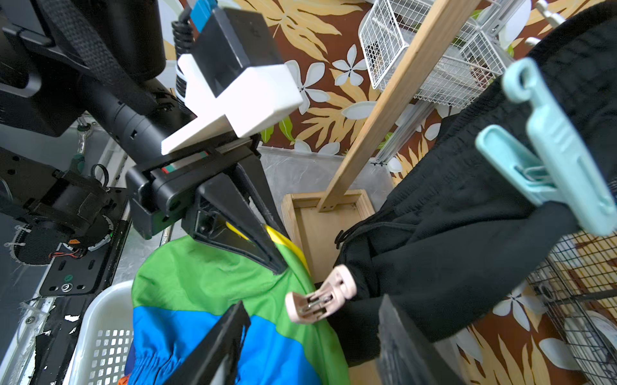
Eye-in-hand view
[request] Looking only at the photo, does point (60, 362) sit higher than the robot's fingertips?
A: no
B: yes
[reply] A
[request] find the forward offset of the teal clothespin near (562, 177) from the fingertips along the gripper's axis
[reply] 15 mm
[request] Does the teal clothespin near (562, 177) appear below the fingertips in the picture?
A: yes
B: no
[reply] B
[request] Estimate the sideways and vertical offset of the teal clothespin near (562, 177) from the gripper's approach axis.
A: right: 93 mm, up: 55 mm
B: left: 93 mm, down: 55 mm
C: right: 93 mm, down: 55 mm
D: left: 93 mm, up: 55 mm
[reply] A
